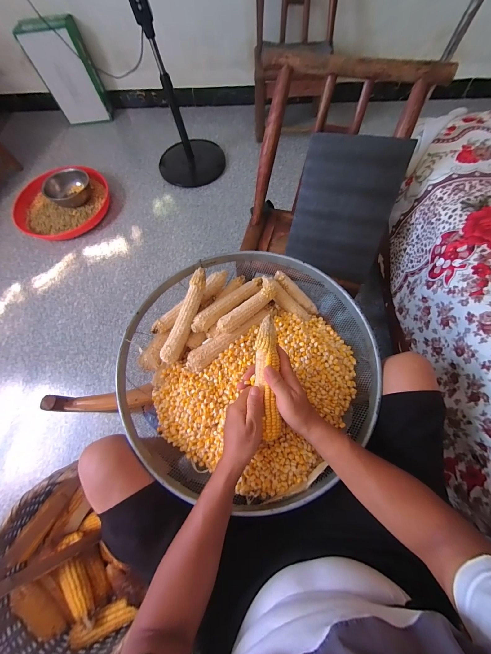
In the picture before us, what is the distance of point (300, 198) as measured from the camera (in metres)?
0.707

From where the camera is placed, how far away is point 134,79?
4.813ft

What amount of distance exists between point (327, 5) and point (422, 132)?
3.350ft

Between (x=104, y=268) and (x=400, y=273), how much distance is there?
3.917 ft

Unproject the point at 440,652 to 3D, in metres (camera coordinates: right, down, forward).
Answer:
(0.159, 0.266, 0.202)

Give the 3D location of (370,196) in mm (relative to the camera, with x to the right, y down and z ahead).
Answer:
(320, -333, 633)

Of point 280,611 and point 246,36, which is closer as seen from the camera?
point 280,611

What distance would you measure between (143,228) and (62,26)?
1005mm

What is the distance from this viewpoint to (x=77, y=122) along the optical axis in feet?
5.028

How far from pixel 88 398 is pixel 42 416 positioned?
49.4 centimetres

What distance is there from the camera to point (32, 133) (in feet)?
5.216

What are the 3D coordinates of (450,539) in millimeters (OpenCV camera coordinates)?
(253, 263, 306)

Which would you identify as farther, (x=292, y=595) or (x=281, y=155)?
(x=281, y=155)

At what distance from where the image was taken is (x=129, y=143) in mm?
1523

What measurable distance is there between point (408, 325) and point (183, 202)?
1171 millimetres

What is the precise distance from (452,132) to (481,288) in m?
0.443

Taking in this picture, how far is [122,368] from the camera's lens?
48.9cm

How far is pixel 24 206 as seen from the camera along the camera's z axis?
1.276 meters

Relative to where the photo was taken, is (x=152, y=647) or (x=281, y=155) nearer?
(x=152, y=647)

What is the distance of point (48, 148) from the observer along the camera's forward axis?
59.38 inches

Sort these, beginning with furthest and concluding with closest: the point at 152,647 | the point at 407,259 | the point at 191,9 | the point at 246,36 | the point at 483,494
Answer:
the point at 246,36 → the point at 191,9 → the point at 407,259 → the point at 483,494 → the point at 152,647

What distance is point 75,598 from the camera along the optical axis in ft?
1.791

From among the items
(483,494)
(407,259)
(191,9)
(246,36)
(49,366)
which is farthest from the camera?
(246,36)
